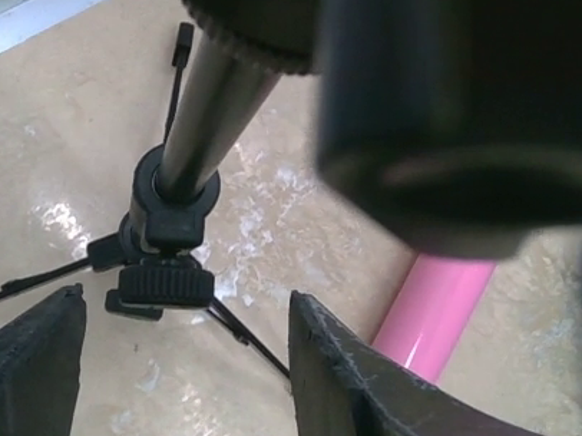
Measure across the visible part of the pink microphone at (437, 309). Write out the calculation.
True span: about 3.1 cm
Opposite edges: (400, 291), (464, 323)
Span in the image = sqrt((464 - 400)^2 + (323 - 291)^2) = 72 px
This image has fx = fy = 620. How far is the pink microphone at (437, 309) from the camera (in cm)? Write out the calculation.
Depth = focal length * true span / span in the image = 620 * 3.1 / 72 = 26.7 cm
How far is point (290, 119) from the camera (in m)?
0.311
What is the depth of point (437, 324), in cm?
27.5
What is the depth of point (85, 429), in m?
0.266
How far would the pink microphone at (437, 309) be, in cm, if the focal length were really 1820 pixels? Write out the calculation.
Depth = focal length * true span / span in the image = 1820 * 3.1 / 72 = 78.4 cm
